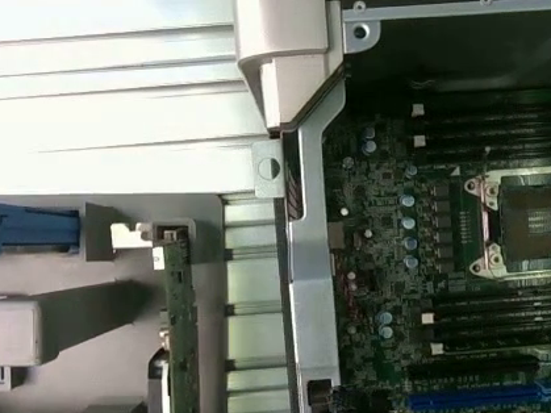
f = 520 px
Query: distance camera point (453, 371)
(Unit: centimetres)
Result: I'd estimate 33.2 centimeters.
Query: distance camera point (283, 3)
(Unit: centimetres)
Result: I'd estimate 20.8 centimeters.
Query: distance camera point (225, 133)
(Unit: centimetres)
Result: I'd estimate 37.9 centimeters.
Query: distance camera point (192, 380)
(Unit: centimetres)
Result: I'd estimate 33.1 centimeters.
